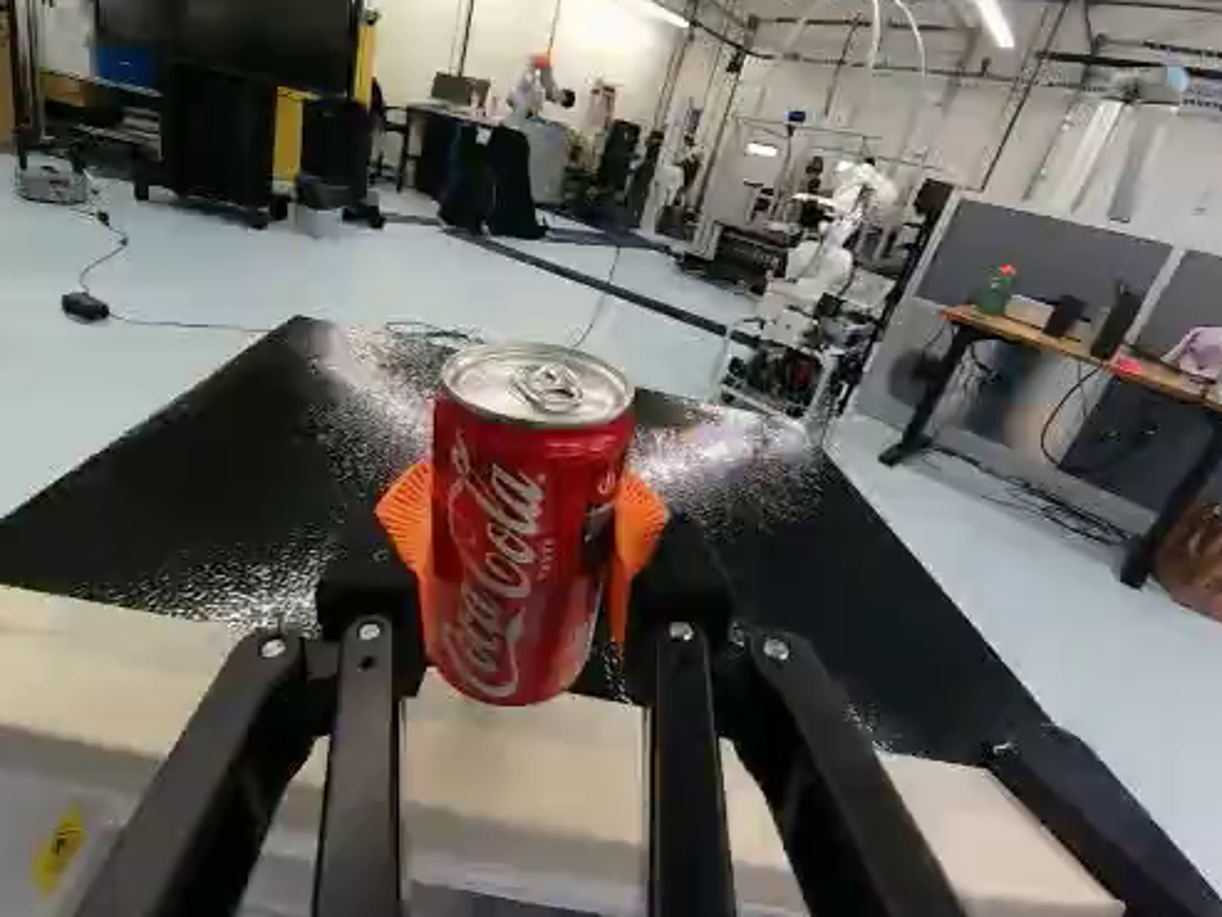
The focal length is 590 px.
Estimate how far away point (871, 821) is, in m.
0.090
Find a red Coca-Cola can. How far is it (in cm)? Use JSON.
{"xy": [514, 593], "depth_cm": 18.2}
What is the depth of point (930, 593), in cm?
34.1
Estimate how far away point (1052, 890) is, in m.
0.193
